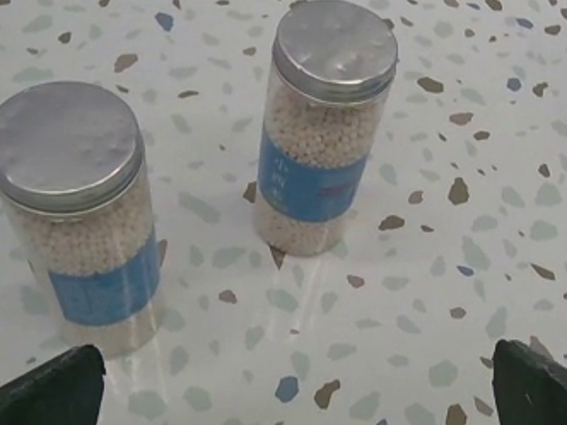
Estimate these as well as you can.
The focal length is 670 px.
I need the distance between the fingertips and the silver-capped jar at (64, 152). Answer in a sentence. -> The separation between the fingertips and the silver-capped jar at (64, 152) measures 6 inches.
